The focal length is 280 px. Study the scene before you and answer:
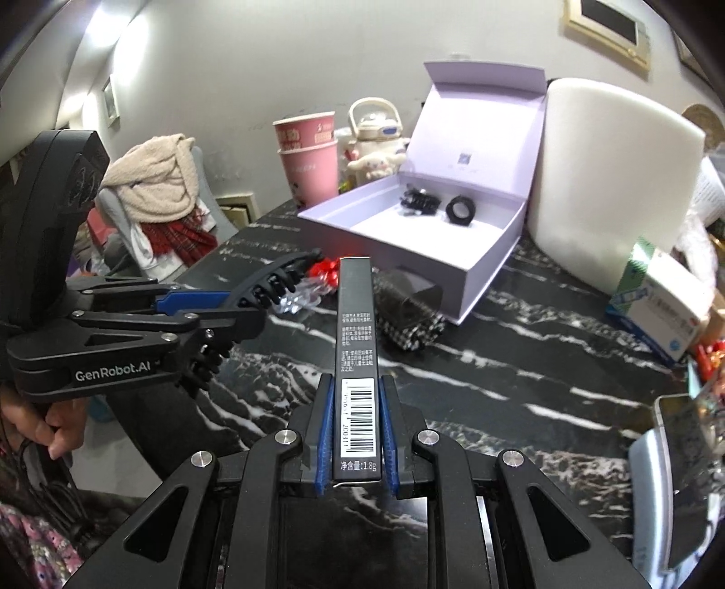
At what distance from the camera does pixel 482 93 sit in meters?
0.341

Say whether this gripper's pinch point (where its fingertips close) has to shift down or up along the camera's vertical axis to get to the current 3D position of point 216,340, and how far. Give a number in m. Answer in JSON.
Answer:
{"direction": "up", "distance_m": 0.021}

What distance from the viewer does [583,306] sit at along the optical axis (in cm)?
23.8

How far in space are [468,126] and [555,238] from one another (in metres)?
0.231

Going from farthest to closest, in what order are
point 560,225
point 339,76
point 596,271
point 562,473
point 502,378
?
point 339,76 → point 560,225 → point 596,271 → point 502,378 → point 562,473

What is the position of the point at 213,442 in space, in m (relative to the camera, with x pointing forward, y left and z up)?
(0.174, 0.109, -0.101)

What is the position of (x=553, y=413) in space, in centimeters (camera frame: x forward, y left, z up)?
(16.2, -14.8, -7.8)

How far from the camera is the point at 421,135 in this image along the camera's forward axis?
1.346 ft

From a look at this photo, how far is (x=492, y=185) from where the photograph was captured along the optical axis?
343mm

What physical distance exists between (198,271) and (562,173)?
530 mm

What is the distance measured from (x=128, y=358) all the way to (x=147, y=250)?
0.889 metres

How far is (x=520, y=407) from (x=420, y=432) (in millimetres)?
143

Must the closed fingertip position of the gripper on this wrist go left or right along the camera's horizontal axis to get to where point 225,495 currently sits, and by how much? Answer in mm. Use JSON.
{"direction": "left", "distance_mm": 38}

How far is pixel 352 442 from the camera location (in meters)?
0.092

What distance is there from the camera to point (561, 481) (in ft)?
0.400

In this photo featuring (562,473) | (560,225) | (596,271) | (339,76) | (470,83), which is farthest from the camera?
(339,76)

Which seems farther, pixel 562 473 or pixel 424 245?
pixel 424 245

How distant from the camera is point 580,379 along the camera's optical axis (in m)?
0.176

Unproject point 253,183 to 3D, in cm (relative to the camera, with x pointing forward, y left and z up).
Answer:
(94.3, 39.8, 48.5)

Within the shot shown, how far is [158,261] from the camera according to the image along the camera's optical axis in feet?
2.444

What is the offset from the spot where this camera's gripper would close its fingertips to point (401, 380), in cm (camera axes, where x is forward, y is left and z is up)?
(7.7, -3.2, -1.8)

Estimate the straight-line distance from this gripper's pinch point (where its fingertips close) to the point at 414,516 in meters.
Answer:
0.092

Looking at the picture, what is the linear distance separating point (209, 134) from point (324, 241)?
1.026m

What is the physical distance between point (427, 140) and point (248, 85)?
0.724m

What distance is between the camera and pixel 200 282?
1.140ft

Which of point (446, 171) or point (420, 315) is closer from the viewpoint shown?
point (420, 315)

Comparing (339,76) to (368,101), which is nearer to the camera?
(368,101)
